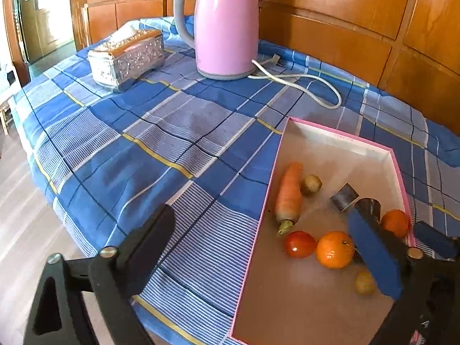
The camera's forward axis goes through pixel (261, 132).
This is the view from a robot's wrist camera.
Report the vector from the camera to the pink electric kettle as three numbers in centimetres, with axes x right, y down, z forward. [-6.8, -23.8, 38.3]
Give the carrot's coordinates in the camera frame, in centimetres, with axes x right, y down, z forward. [3.0, 5.9, 22.3]
